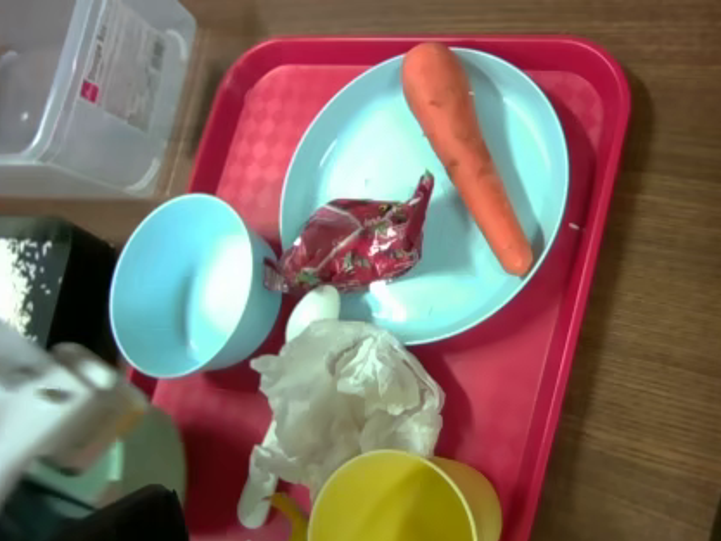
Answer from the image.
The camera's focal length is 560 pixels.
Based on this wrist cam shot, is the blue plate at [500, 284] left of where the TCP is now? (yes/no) No.
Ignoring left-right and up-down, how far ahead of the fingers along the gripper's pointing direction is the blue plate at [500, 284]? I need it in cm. 22.3
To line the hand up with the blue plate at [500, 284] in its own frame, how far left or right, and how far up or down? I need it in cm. 3.1 to the right, 4.7 down
